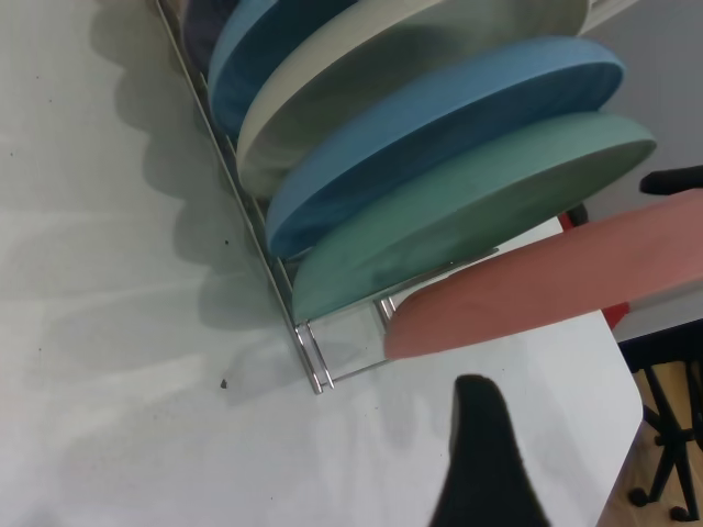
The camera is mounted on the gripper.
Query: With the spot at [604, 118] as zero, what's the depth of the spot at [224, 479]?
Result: 4.1 cm more distance.
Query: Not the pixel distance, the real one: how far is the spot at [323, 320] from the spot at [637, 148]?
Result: Best guess: 18.9 cm.
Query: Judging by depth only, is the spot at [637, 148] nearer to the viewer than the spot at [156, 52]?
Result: Yes.
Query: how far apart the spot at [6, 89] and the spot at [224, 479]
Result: Estimated: 19.5 cm.
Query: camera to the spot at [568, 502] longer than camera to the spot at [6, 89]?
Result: Yes.
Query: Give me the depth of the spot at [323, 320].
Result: 38.3 cm.
